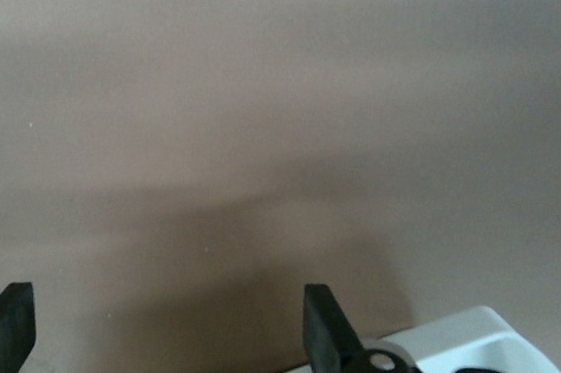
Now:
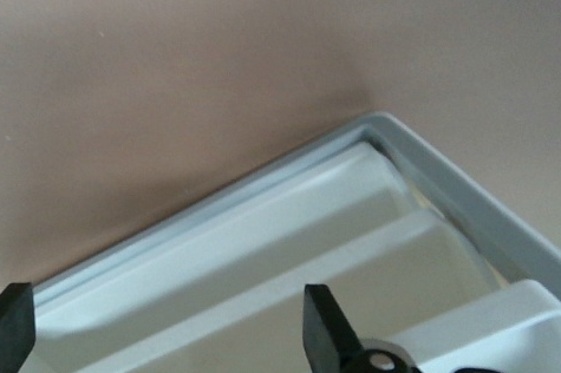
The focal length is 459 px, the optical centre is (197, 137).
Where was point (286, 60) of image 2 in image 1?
[350, 283]
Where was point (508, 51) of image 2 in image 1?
[530, 293]
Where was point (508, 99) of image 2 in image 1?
[527, 329]
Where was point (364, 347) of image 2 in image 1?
on the gripper
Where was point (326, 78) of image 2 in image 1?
[380, 298]
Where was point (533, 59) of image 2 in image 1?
[550, 301]
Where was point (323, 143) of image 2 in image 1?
hidden
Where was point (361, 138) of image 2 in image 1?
hidden
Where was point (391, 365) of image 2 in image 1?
on the gripper
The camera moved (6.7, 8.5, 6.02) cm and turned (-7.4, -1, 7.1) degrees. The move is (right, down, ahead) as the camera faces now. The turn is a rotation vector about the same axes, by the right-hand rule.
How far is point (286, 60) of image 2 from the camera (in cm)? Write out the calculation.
Match in image 1: (350, 283)
Lens distortion: small
Without the rotation = (350, 283) rotated by (7.4, 1, -7.1) degrees = (367, 201)
Disparity in y = 201 - 60 = 141 px
Pixels from centre = 201 - 137 = 64 px
Depth = (focal length · move down - pixels from centre · move ahead) / disparity = (459 · 8.5 - 64 · 6.02) / 141 = (3901.5 - 385.28) / 141 = 3516.22 / 141 = 24.9 cm
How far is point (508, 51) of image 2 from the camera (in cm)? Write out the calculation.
Match in image 1: (530, 293)
Lens distortion: small
Without the rotation = (530, 293) rotated by (7.4, 1, -7.1) degrees = (545, 190)
Disparity in y = 190 - 51 = 139 px
Pixels from centre = 190 - 137 = 53 px
Depth = (focal length · move down - pixels from centre · move ahead) / disparity = (459 · 8.5 - 53 · 6.02) / 139 = (3901.5 - 319.06) / 139 = 3582.44 / 139 = 25.8 cm
